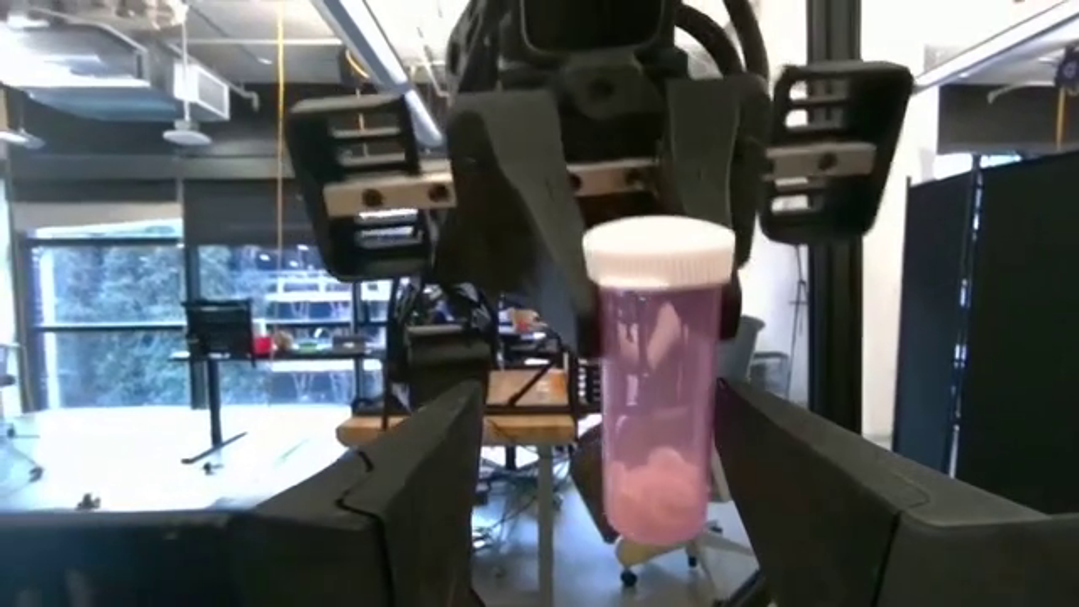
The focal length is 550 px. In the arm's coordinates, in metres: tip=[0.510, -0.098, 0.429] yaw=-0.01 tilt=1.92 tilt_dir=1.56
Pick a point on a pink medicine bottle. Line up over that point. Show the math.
Pink medicine bottle: at (658, 255)
Spot straight below the gripper: (595, 404)
Gap right in the picture ~ 0.008 m
Gap up in the picture ~ -0.024 m, after correcting for the viewing angle (in raw pixels, the point is above the landing spot)
Picture right, in the arm's axes = (cos(yaw), sin(yaw)) = (cos(-0.01), sin(-0.01)) = (1.000, -0.010)
Picture up, in the arm's axes = (-sin(yaw), cos(yaw)) = (0.010, 1.000)
Move = gap right * picture right + gap up * picture up = 0.008 * (1.000, -0.010) + (-0.024) * (0.010, 1.000) = (0.008, -0.024) m
New position = tip + move = (0.510, -0.098) + (0.008, -0.024) = (0.518, -0.122) m
Length of the move = sqrt(0.008**2 + (-0.024)**2) = 0.025 m
Lined up already (within 0.02 m)? 0.025 >= 0.02, so no
